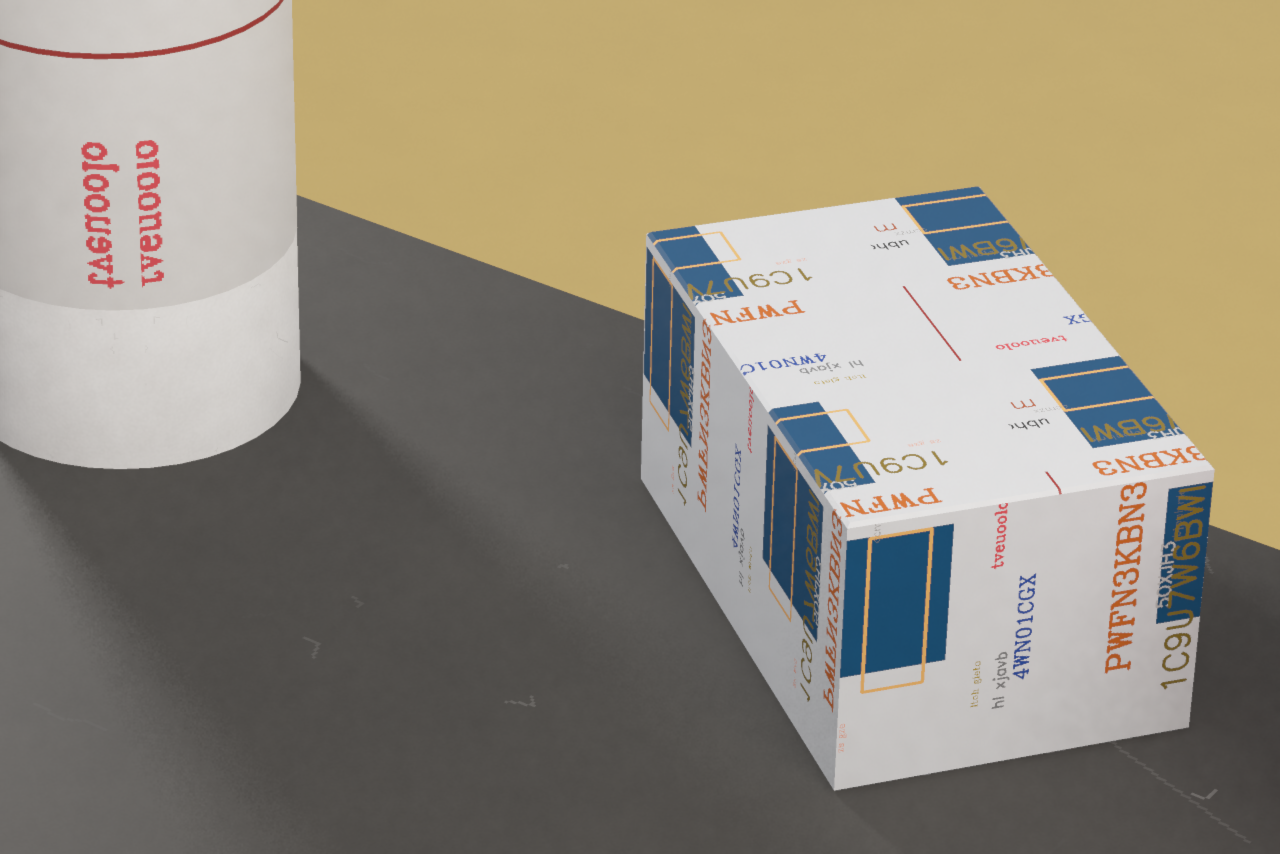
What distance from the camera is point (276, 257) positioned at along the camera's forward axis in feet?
3.186

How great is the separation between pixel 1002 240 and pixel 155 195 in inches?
7.08

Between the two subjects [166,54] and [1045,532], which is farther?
[166,54]

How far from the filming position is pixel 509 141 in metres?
3.063

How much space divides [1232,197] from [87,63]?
7.069 ft

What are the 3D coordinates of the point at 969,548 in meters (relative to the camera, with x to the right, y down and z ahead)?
(0.063, 0.023, 0.853)

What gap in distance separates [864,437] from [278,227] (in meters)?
0.165

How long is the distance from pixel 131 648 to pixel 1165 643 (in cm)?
21.2

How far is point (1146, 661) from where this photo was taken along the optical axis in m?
0.881

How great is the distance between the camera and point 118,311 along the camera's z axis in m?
0.952

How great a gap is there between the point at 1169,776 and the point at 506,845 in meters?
0.134

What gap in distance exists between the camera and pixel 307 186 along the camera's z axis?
300.0 centimetres

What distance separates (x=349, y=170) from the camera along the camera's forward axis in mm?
3022

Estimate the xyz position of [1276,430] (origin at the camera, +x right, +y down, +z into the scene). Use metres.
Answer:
(0.395, 0.002, 2.747)

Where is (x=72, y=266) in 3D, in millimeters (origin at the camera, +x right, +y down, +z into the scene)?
(-121, -34, 947)

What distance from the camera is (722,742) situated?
2.911 feet

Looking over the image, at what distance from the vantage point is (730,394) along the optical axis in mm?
900

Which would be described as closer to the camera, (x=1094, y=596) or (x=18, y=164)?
(x=1094, y=596)

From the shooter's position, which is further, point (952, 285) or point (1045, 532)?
point (952, 285)

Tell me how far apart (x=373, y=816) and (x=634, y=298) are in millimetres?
2019

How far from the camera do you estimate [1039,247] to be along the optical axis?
9.664ft
